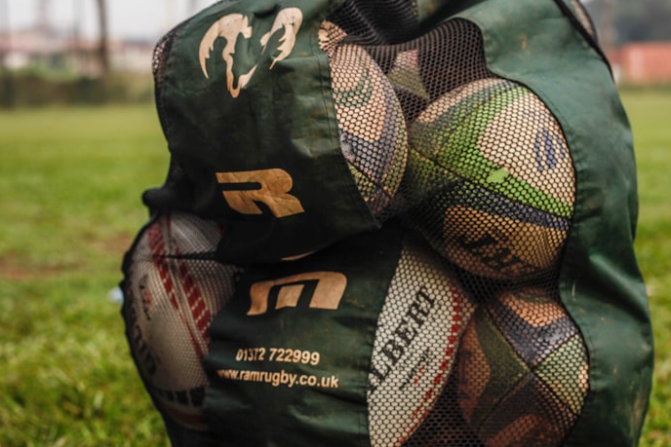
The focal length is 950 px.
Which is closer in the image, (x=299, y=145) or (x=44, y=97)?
(x=299, y=145)

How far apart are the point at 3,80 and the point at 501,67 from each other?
123 feet

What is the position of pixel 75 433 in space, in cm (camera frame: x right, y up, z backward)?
(-81, -66, -303)

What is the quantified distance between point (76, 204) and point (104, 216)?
79 cm

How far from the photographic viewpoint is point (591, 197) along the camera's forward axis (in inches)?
76.7

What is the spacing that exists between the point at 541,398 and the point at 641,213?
4.82 meters

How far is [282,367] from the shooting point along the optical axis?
73.2 inches

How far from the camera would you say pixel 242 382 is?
74.8 inches

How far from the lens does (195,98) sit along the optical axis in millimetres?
1881

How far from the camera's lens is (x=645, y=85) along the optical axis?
45259mm

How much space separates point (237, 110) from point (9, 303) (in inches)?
131

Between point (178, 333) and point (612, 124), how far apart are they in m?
1.07

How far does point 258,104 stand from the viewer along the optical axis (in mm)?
1760

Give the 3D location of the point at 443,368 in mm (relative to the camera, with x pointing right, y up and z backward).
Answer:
(228, -308, -2015)

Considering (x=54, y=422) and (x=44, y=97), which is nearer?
(x=54, y=422)

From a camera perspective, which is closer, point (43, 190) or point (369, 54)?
point (369, 54)

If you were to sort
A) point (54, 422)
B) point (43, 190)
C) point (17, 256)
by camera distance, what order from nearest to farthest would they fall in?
point (54, 422)
point (17, 256)
point (43, 190)

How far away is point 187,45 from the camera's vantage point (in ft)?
6.43

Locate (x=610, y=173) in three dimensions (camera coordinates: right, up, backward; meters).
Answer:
(0.58, 0.11, -2.00)

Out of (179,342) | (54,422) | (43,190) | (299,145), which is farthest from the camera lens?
(43,190)

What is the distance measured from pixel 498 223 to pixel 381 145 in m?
0.29

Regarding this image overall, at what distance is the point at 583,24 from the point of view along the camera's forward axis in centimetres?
224

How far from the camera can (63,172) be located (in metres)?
10.8
